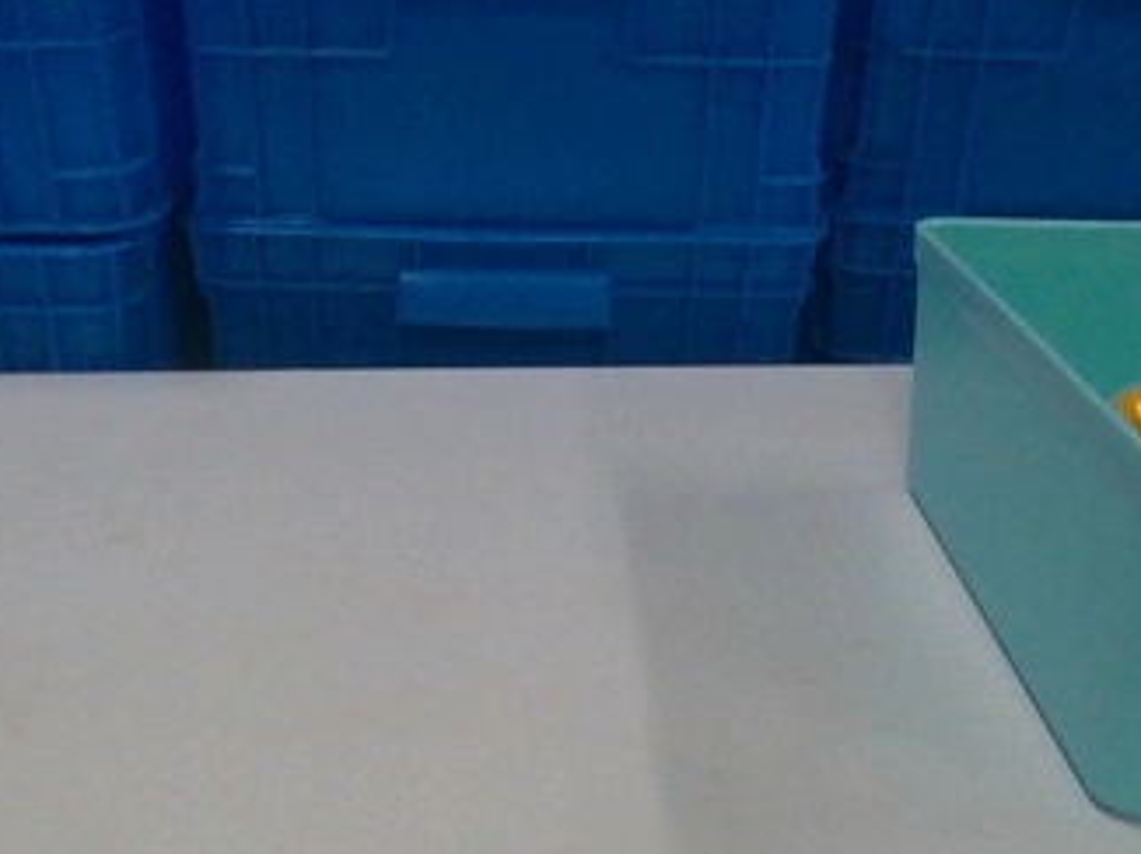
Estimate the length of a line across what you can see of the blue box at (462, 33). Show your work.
Actual size ≈ 28.5 cm
Edge pixels: (190, 33), (831, 33)
Size in the image = 831 − 190 = 641 px
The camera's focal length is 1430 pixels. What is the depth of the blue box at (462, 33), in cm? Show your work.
Distance from the camera = focal length × actual size / size in the image = 1430 × 28.5 / 641 = 63.6 cm
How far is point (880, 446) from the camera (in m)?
0.583
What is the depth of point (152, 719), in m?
0.408
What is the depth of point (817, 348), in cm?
74.9
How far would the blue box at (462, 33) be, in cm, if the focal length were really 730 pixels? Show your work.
Distance from the camera = focal length × actual size / size in the image = 730 × 28.5 / 641 = 32.5 cm
